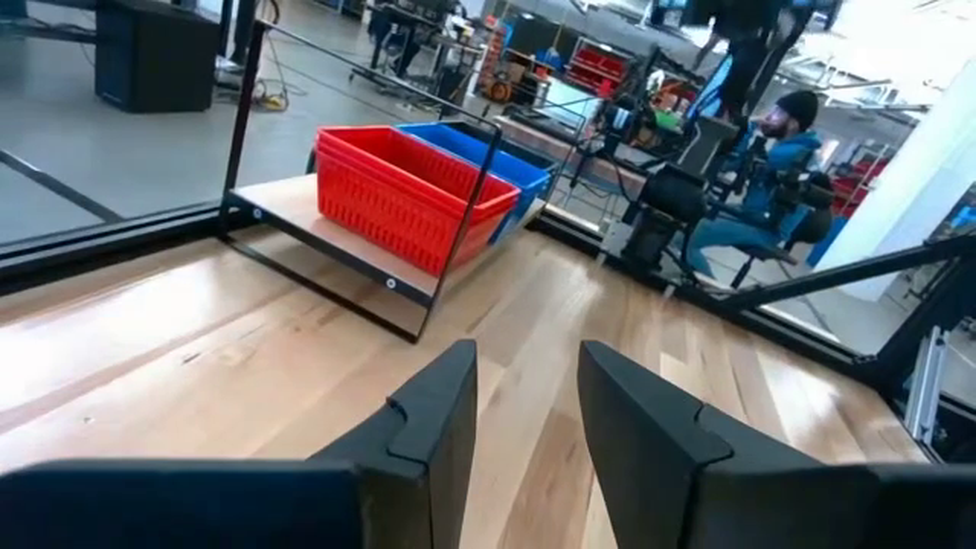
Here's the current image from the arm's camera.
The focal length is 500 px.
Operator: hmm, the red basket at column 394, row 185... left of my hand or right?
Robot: Left
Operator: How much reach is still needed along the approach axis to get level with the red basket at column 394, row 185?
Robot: ~0.283 metres
